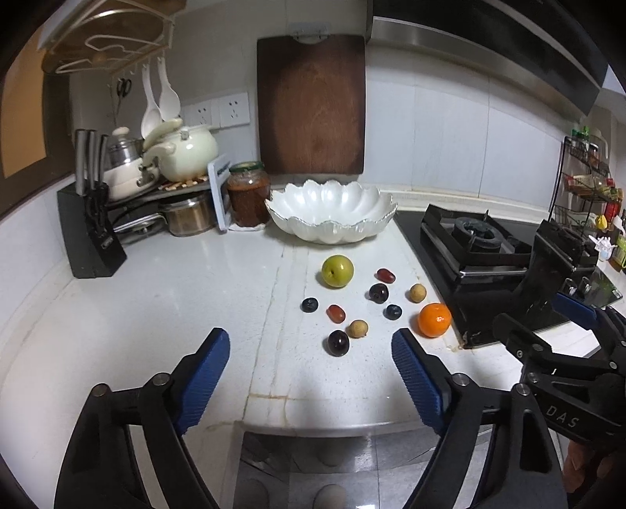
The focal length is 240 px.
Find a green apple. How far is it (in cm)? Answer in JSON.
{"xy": [337, 271], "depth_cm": 34.4}
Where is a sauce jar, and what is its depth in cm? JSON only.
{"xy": [249, 194], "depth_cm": 50.1}
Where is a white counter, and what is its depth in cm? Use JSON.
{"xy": [176, 313], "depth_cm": 32.4}
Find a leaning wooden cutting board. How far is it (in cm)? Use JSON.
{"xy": [311, 106], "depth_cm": 49.5}
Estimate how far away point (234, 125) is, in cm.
54.7
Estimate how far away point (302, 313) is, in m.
0.33
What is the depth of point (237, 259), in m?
0.44
